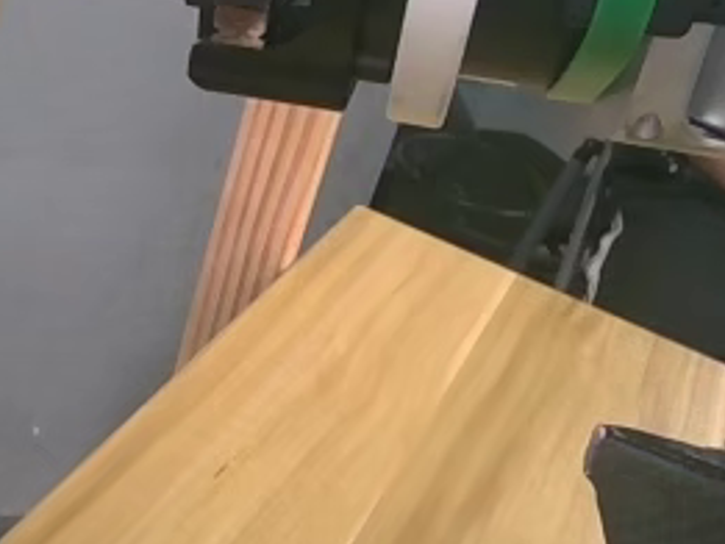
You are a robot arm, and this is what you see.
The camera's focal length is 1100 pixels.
1. For this image, determine the depth of the point at (168, 464).
roughly 428 millimeters
2. distance camera the point at (126, 437)
roughly 432 millimeters
3. the depth at the point at (554, 512)?
roughly 455 millimeters
4. Looking at this photo, is the point at (418, 90) farther from the camera than the point at (531, 478)?
no
5. the depth at the point at (256, 145)?
roughly 529 millimeters
6. The point at (534, 326) — depth?
roughly 578 millimeters
